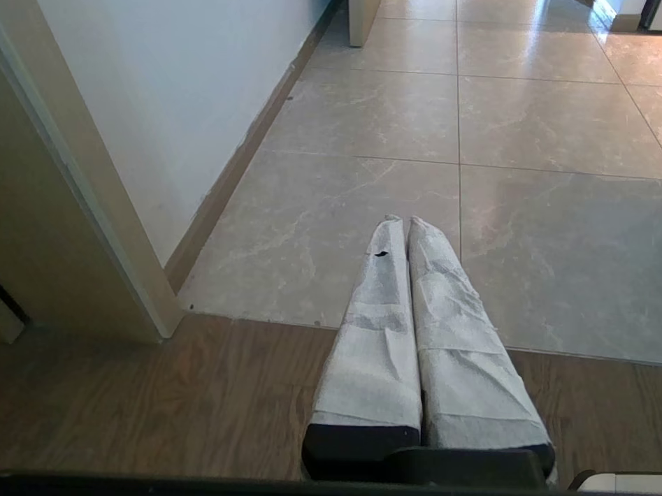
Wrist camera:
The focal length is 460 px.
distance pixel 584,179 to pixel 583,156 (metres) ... 0.13
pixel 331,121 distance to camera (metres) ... 1.49
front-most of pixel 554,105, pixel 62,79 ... pixel 62,79
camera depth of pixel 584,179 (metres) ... 1.20
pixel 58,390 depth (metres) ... 0.83
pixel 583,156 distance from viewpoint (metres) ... 1.29
